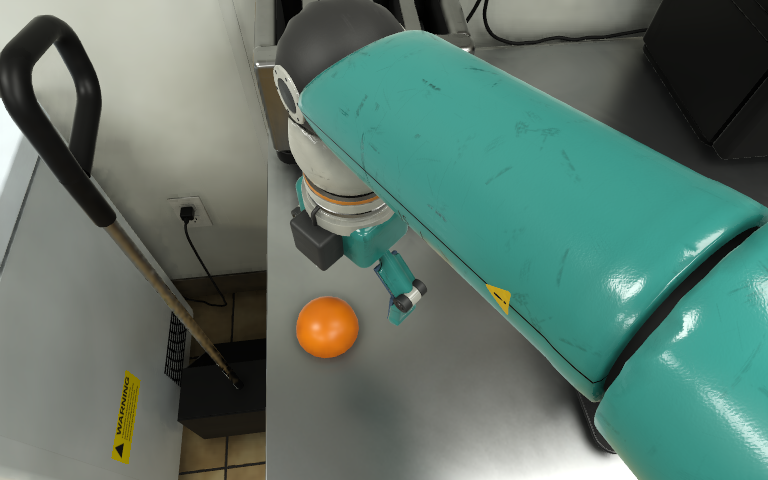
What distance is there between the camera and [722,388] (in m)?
0.104

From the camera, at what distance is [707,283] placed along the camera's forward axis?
0.350 ft

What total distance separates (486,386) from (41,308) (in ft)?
2.216

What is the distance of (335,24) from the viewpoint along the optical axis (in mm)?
223

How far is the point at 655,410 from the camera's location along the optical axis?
0.113 metres

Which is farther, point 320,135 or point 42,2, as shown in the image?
point 42,2

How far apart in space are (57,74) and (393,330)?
72.9 centimetres

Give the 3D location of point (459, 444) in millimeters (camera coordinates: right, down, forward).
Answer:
(79, 213, 514)

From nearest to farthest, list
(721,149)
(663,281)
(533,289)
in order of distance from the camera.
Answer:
(663,281), (533,289), (721,149)

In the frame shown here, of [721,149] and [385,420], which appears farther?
[721,149]

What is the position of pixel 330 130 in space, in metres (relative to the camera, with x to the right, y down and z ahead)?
(-0.023, -0.048, 0.214)

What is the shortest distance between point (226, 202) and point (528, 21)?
759 mm

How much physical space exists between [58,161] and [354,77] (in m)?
0.431

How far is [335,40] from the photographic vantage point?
0.222 metres

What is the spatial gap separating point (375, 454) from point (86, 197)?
1.364 ft

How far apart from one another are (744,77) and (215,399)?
3.820 feet

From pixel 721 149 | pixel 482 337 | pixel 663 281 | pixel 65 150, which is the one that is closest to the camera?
pixel 663 281

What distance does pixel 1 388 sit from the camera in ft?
2.151

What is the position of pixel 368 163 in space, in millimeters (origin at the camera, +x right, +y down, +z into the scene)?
(-6, -30, 194)

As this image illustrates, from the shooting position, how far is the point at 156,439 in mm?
1126

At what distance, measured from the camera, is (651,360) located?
11.1 centimetres

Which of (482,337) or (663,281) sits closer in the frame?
(663,281)

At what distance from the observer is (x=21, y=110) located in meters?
0.444
